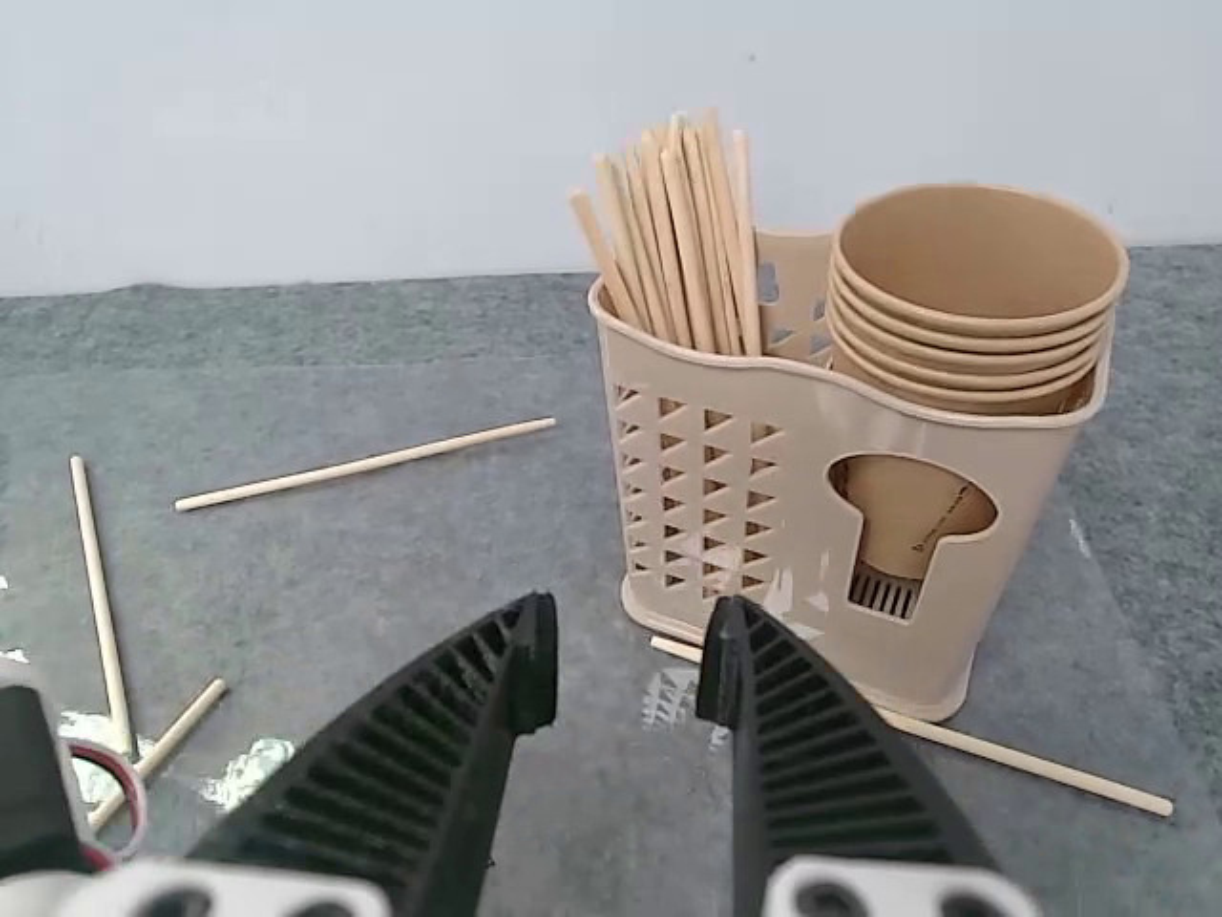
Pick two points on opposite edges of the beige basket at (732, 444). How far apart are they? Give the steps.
Real size ~ 13.4 cm
Edges: (607, 388), (1030, 529)
Size in pixels = sqrt((1030 - 607)**2 + (529 - 388)**2) = 446 px
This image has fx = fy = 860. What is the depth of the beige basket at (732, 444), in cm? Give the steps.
Distance = focal length * real size / size in pixels = 860 * 13.4 / 446 = 25.8 cm
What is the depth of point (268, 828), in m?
0.081
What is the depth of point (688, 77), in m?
0.473
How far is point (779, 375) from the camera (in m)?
0.240
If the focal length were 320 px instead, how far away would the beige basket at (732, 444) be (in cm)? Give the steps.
Distance = focal length * real size / size in pixels = 320 * 13.4 / 446 = 9.6 cm
